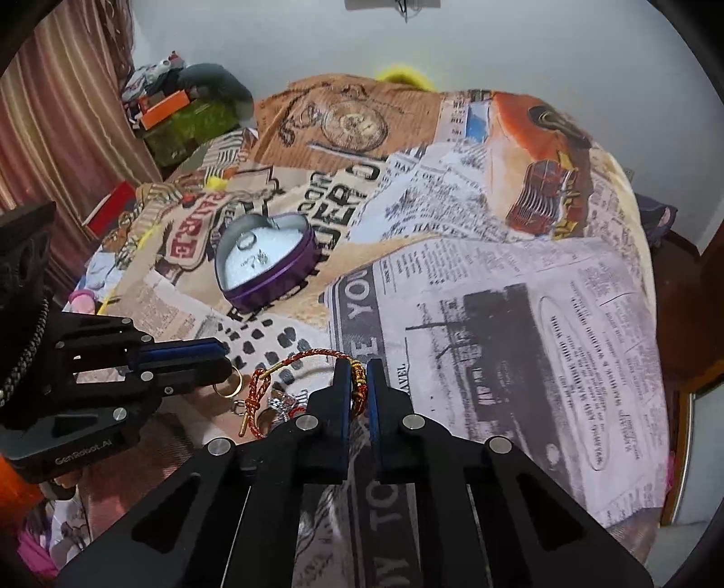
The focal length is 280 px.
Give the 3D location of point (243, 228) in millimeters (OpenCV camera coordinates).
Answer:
(-116, -74, 272)

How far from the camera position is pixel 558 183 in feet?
1.032

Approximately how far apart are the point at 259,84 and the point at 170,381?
1.710 m

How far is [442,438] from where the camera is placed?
0.071 m

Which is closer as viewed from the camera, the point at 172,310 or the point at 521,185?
the point at 172,310

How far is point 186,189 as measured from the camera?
82.7 cm

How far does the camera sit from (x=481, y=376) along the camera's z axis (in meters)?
0.151

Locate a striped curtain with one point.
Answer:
(59, 136)

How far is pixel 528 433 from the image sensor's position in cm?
12.4

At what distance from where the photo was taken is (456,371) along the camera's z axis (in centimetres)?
15.3

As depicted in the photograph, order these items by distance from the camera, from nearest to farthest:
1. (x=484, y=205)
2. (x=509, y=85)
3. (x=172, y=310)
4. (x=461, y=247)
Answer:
(x=461, y=247)
(x=172, y=310)
(x=484, y=205)
(x=509, y=85)

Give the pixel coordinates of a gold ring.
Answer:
(229, 385)

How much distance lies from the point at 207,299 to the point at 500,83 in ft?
4.384

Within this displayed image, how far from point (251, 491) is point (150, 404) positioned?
0.277 feet

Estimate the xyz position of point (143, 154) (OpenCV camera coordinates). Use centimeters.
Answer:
(-132.6, -91.2, 121.3)

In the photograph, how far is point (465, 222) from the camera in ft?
0.749

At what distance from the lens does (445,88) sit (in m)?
0.940

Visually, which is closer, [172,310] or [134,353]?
[134,353]

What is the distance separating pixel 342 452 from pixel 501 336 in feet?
0.452
